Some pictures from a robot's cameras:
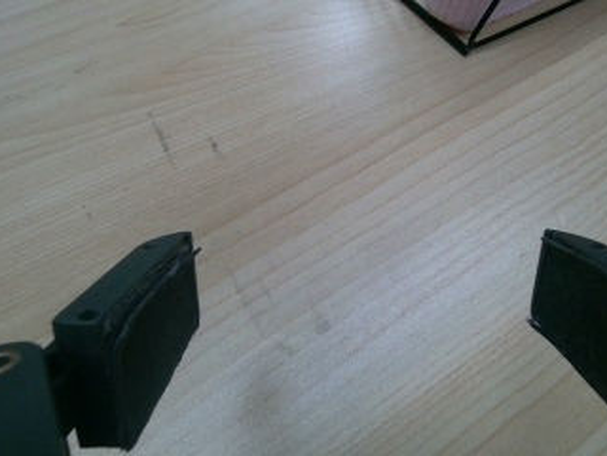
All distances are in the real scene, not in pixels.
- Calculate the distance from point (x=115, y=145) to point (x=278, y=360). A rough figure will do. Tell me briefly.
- ~5 in
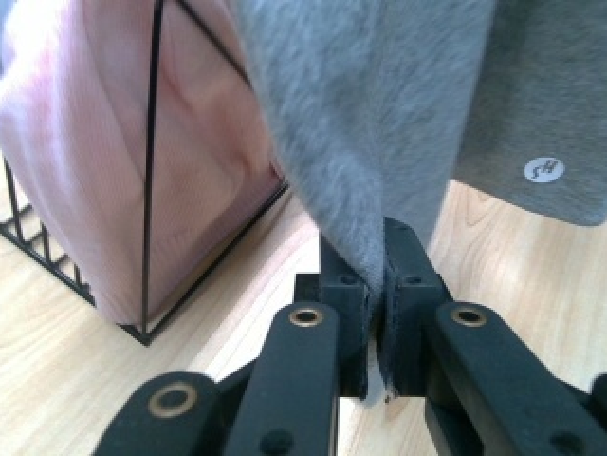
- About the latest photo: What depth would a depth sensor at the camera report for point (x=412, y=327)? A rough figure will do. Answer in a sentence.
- I'd say 3 in.
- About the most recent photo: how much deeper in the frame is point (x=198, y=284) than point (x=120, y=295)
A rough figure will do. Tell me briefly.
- 2 in, approximately.
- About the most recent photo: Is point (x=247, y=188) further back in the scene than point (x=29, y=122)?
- yes
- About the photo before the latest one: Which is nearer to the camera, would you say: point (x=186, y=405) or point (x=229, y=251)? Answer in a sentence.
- I'd say point (x=186, y=405).
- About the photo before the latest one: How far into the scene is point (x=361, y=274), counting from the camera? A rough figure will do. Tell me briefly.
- Looks like 7 in.
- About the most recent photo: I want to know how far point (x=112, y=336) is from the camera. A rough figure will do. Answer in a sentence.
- The camera is 11 in from point (x=112, y=336).
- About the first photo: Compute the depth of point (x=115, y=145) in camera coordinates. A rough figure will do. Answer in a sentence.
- It's roughly 8 in from the lens.
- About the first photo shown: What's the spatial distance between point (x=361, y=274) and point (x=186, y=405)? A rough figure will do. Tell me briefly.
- approx 3 in
